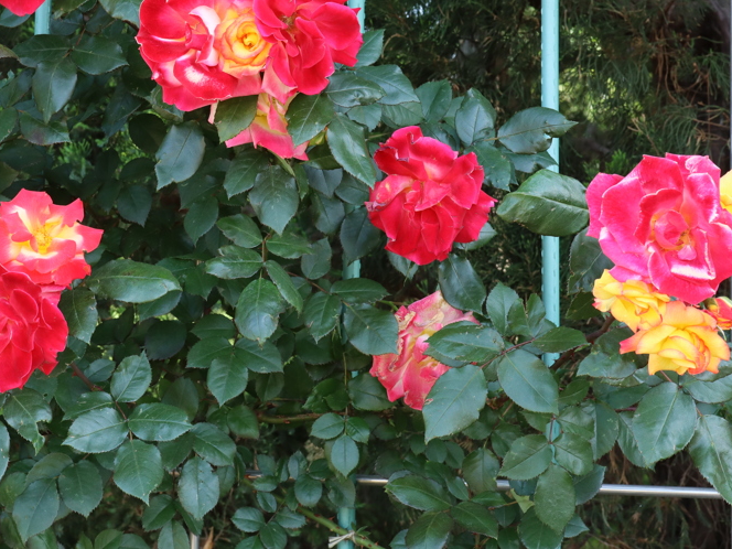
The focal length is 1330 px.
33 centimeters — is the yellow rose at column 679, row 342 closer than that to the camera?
No.

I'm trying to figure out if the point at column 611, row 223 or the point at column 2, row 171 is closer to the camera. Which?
Between the point at column 611, row 223 and the point at column 2, row 171, the one more in the foreground is the point at column 611, row 223.

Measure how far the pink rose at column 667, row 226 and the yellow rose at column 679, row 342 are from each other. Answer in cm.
A string stretched from the pink rose at column 667, row 226 to the yellow rose at column 679, row 342 would measure 7 centimeters.

